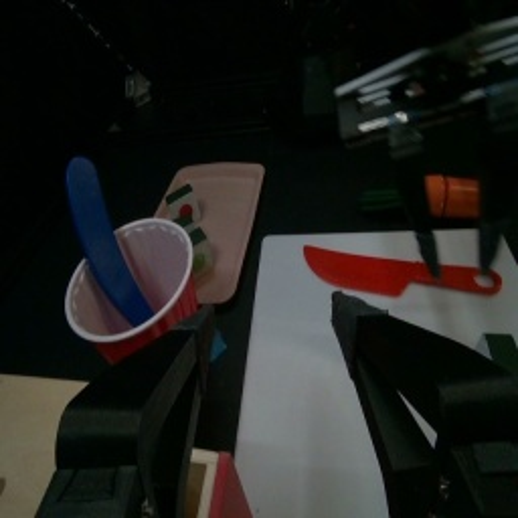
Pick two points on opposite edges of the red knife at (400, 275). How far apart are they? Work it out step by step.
True span: about 3.1 cm
Edge pixels: (398, 295), (403, 263)
Span in pixels = sqrt((403 - 398)^2 + (295 - 263)^2) = 32 px
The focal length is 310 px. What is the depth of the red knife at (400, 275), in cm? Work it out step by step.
Distance = focal length * true span / span in pixels = 310 * 3.1 / 32 = 30.0 cm
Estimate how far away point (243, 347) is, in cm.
30.5
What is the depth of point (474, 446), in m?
0.07
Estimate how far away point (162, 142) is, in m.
0.58
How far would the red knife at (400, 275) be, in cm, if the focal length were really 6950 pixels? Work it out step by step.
Distance = focal length * true span / span in pixels = 6950 * 3.1 / 32 = 673.3 cm
